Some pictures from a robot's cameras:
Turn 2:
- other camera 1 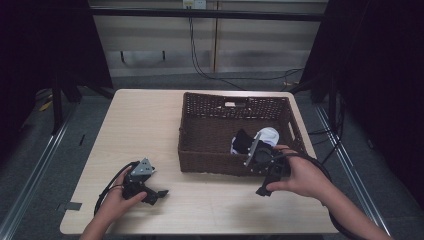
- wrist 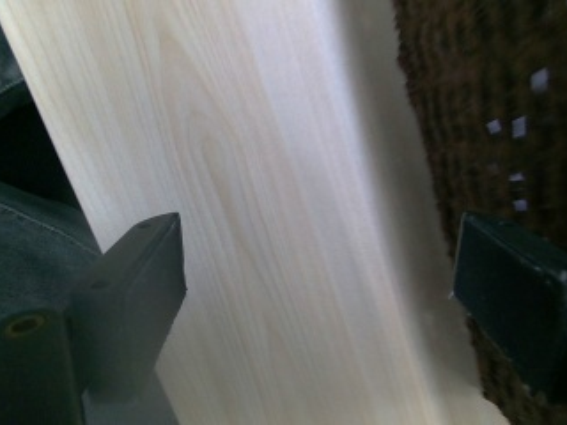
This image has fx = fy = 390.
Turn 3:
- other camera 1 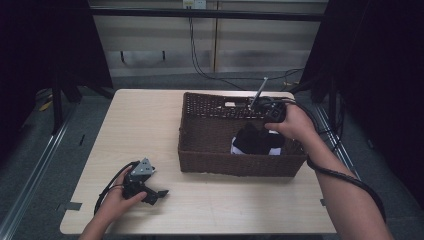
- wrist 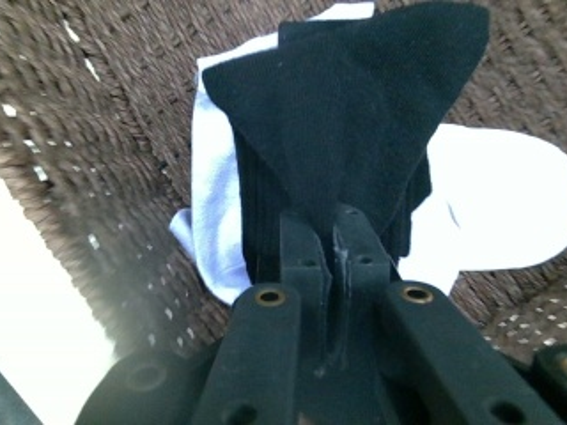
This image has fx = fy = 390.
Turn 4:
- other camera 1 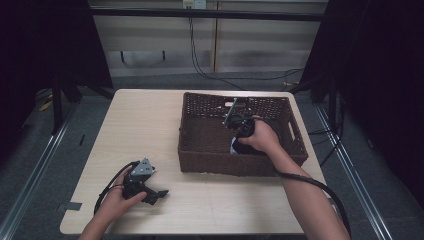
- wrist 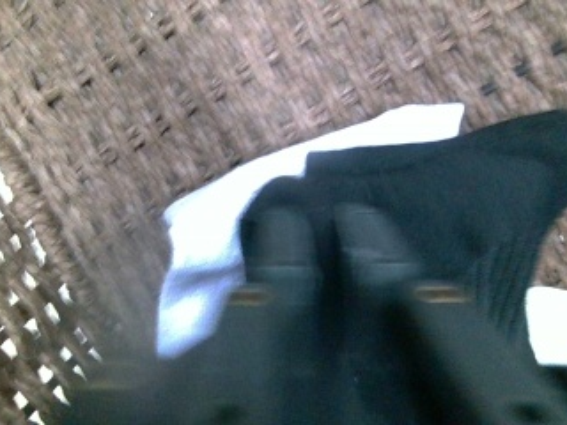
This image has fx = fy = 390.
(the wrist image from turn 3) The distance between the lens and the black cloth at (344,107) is 15.2 cm.
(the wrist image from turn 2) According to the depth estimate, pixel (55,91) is 18.8 cm from the camera.
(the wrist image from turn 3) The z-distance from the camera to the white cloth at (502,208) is 21.2 cm.
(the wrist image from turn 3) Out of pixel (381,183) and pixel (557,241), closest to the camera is pixel (381,183).
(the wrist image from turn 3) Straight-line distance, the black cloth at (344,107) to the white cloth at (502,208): 12.1 cm.
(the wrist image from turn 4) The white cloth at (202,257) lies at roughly 10.2 cm from the camera.
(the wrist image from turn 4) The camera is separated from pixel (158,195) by 13.7 cm.
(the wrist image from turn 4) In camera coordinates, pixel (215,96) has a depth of 12.9 cm.
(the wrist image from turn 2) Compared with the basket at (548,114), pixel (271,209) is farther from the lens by 9.3 cm.
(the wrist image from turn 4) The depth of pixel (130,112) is 13.1 cm.
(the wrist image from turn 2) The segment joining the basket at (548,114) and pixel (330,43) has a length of 10.6 cm.
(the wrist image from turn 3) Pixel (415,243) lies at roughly 20.6 cm from the camera.
